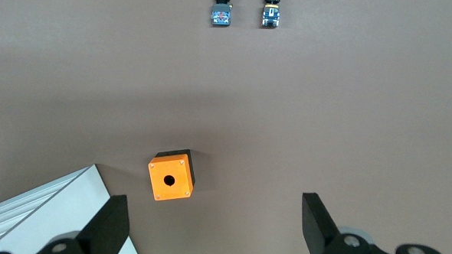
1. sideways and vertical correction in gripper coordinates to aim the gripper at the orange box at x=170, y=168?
Left 10.9 centimeters; down 13.6 centimeters
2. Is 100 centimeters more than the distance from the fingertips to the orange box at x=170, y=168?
Yes
